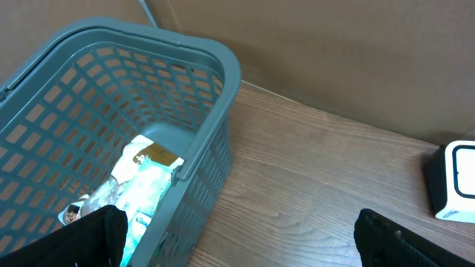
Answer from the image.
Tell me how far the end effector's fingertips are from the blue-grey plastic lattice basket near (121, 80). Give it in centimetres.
41.9

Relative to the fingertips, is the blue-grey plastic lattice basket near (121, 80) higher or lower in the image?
higher

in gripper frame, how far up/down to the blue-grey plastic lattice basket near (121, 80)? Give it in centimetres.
down: 3.2

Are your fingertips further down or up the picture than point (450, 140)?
down

